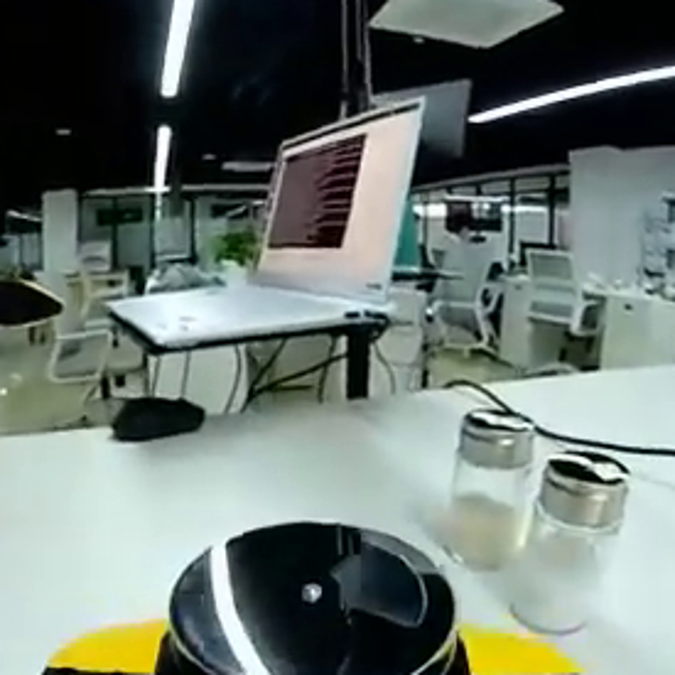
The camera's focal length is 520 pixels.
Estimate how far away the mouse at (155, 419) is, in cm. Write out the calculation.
Physical span ≈ 9.3 cm
Opposite edges: (116, 419), (204, 419)
Apparent span = 204 − 116 = 88 px
Distance from the camera = focal length × physical span / apparent span = 520 × 9.3 / 88 = 55.0 cm
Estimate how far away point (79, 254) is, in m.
4.714
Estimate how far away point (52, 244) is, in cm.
458.2
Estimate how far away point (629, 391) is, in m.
0.699
